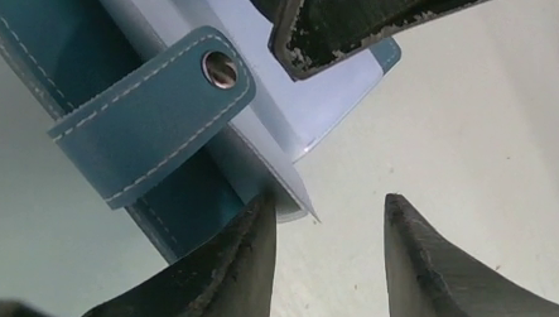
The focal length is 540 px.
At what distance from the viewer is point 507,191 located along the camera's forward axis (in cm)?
27.8

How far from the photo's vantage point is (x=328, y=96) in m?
0.206

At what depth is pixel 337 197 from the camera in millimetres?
222

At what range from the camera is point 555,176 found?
0.302m

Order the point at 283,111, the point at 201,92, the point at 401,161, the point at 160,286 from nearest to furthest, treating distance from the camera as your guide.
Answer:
1. the point at 160,286
2. the point at 201,92
3. the point at 283,111
4. the point at 401,161

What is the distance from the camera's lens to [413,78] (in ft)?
0.818

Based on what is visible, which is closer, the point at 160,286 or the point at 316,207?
the point at 160,286

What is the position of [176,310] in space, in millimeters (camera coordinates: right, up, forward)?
(-14, -20, 75)

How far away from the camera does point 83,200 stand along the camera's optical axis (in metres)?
0.173

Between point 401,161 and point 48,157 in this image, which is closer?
point 48,157

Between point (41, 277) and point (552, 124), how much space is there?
0.273 meters

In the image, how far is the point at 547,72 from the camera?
0.307m

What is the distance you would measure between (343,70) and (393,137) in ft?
0.152

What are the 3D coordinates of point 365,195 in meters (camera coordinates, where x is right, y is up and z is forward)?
(0.037, -0.015, 0.229)

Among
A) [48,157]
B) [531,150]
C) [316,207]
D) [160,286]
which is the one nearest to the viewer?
[160,286]

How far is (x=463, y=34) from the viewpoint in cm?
27.0

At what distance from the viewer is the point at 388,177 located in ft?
0.776

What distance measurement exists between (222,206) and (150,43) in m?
0.045

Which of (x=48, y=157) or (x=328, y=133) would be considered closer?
(x=48, y=157)

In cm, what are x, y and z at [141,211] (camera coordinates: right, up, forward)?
(-3.2, -1.3, 13.3)

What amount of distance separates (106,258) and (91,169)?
0.217 ft

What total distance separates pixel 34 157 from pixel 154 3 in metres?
0.061

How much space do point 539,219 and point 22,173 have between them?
0.835 feet
